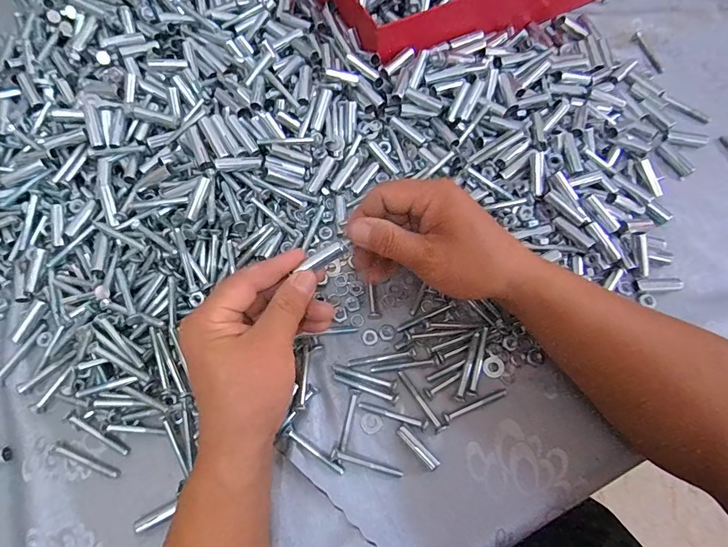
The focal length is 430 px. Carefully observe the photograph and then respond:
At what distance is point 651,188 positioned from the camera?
40.3 centimetres

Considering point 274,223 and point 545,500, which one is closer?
point 545,500

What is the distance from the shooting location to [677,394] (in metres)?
0.281

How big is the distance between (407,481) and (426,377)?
79mm

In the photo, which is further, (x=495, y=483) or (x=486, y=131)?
(x=486, y=131)

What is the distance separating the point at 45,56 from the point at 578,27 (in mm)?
574

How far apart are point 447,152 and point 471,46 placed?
4.96 inches

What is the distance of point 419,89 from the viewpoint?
16.75 inches

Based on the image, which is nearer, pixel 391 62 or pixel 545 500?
pixel 545 500

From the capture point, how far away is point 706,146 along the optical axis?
42.8 cm

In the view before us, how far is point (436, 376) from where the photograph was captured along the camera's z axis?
349mm

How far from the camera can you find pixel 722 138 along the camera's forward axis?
0.431m

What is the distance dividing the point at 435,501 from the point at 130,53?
1.676 ft

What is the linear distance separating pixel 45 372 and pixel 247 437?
21.1cm

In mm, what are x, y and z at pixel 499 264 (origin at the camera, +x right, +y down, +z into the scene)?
(92, -6, 290)

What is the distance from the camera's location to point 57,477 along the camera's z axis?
0.326 m

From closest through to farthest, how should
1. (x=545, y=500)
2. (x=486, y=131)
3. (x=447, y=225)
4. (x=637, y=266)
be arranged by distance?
(x=447, y=225)
(x=545, y=500)
(x=637, y=266)
(x=486, y=131)

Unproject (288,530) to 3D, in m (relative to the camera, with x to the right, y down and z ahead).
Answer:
(-0.055, 0.187, 0.310)

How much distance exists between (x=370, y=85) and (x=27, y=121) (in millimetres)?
337

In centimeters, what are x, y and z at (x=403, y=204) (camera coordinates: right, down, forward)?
(2.8, -4.9, 30.1)

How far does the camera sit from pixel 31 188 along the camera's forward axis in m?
0.393

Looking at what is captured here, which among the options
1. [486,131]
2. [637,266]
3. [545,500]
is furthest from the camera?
[486,131]

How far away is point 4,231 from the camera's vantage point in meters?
0.394
